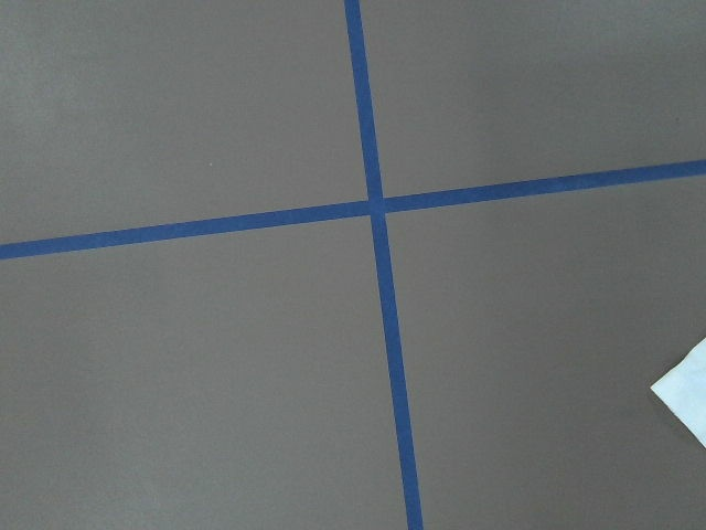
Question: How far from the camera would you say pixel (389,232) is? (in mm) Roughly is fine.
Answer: 340mm.

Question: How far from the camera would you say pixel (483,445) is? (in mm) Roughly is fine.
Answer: 337mm.

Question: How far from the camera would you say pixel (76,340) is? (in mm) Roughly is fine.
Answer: 342mm.

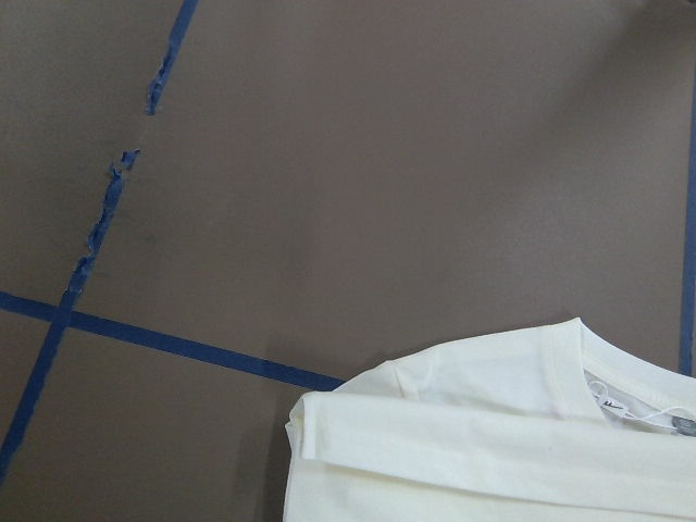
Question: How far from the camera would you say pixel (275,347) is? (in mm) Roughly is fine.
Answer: 313mm.

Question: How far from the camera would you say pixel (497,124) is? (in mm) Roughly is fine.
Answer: 372mm.

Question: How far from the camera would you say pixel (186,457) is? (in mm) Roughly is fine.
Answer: 292mm.

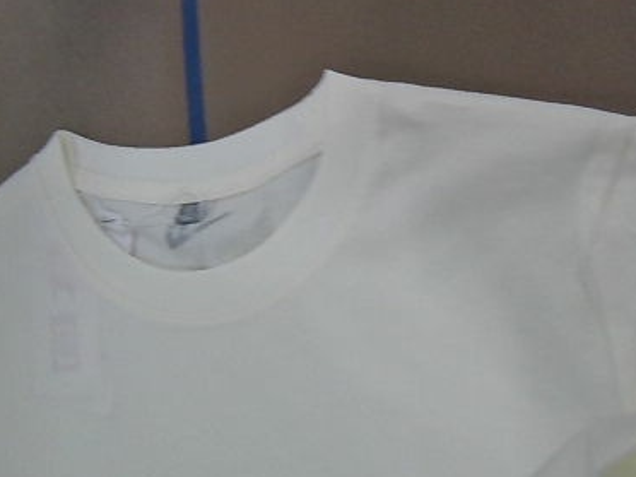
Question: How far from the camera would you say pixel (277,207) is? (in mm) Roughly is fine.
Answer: 368mm.

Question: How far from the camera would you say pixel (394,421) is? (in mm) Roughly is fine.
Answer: 331mm.

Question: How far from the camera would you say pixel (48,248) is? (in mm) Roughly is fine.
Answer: 435mm.

